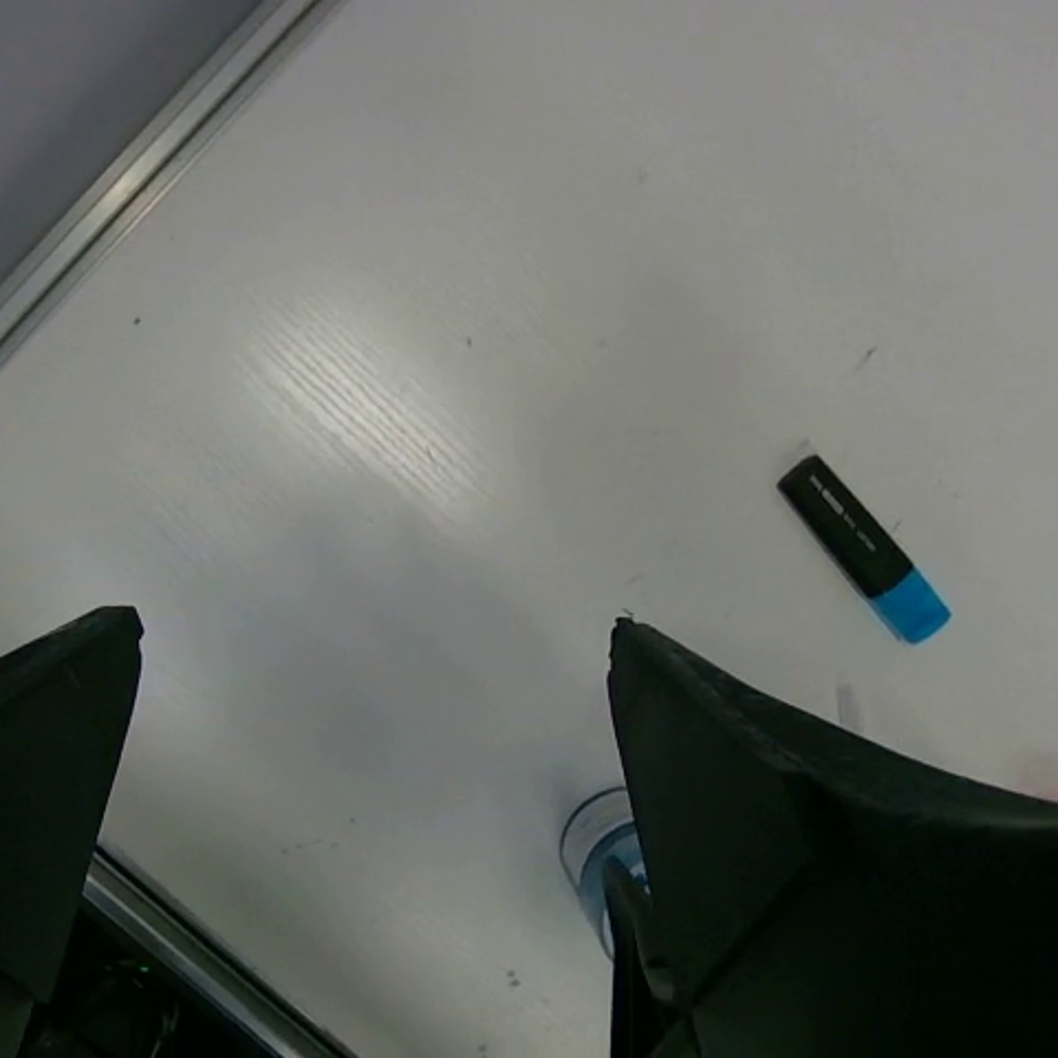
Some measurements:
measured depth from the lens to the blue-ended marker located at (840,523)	41.5 cm
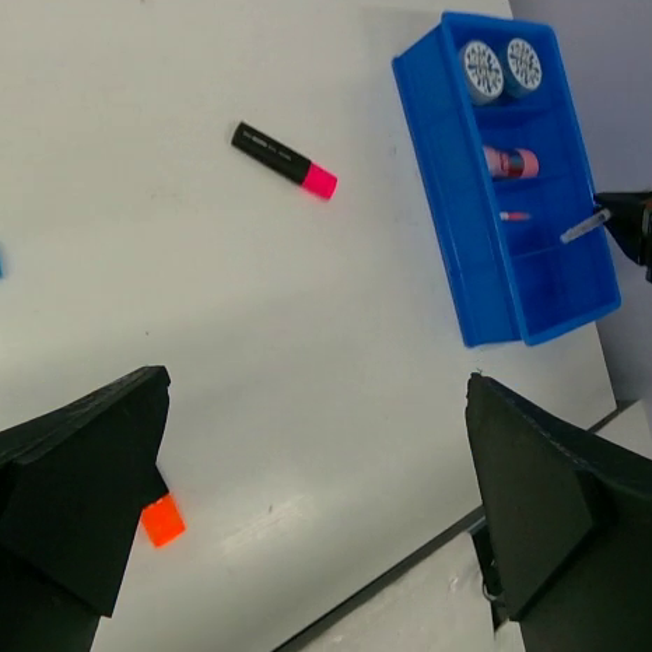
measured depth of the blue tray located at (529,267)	69.8 cm
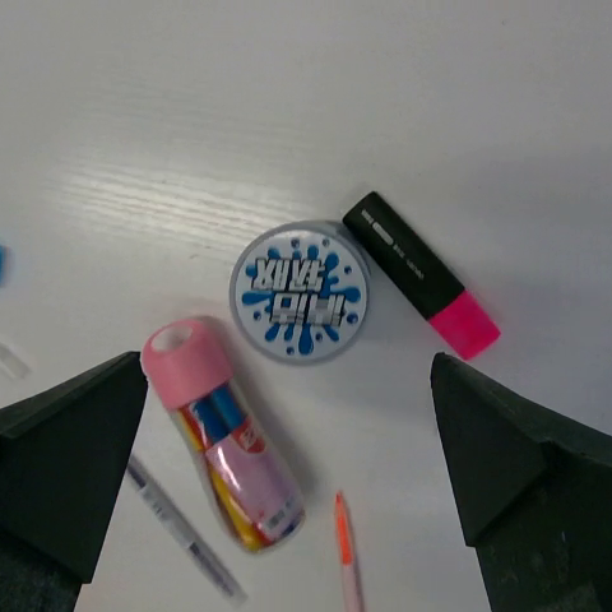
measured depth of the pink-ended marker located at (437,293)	26.8 cm
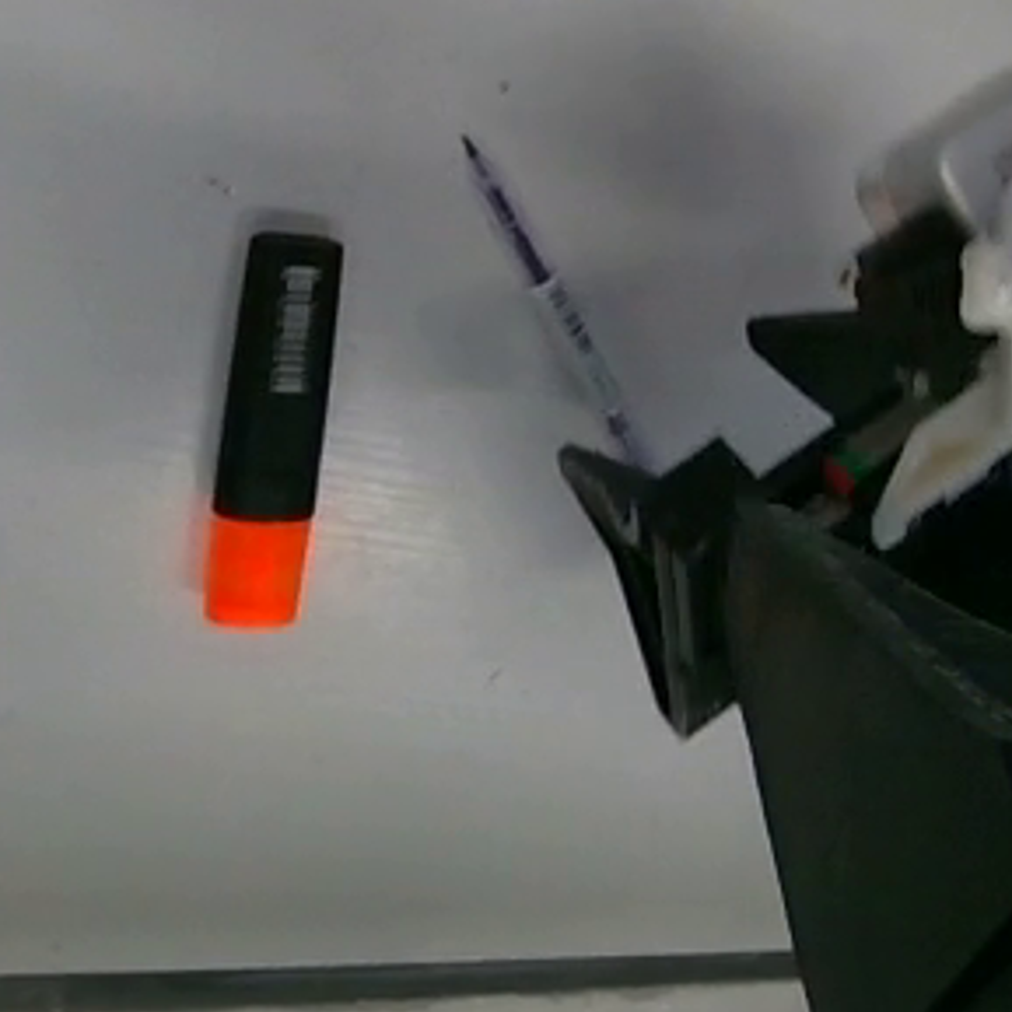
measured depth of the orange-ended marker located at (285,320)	34.0 cm
